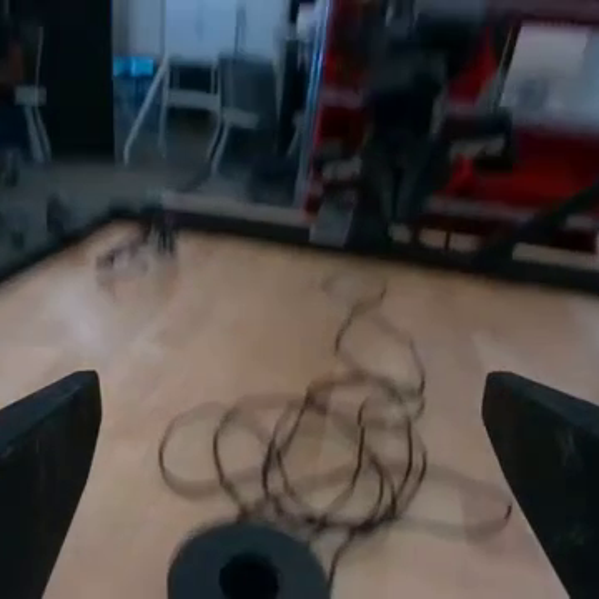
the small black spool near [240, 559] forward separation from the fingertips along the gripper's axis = 85 millimetres
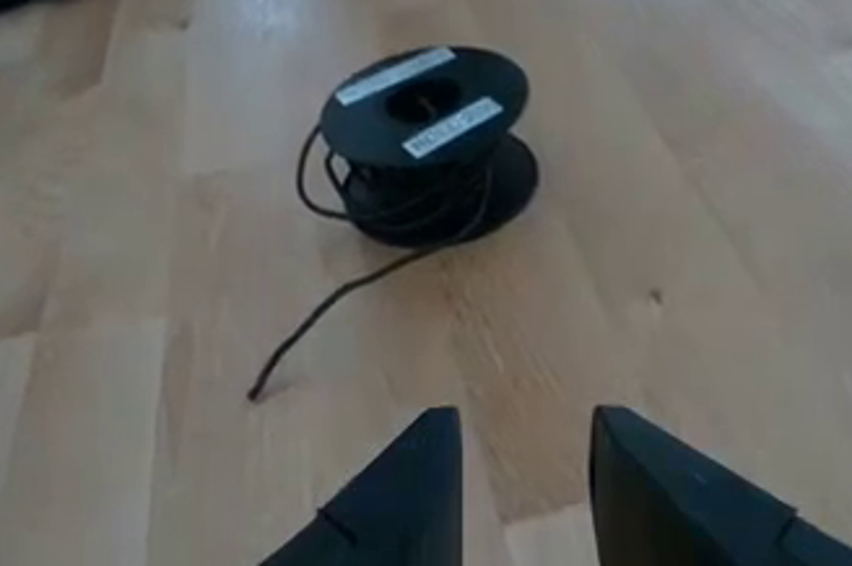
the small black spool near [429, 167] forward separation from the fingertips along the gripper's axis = 151 millimetres
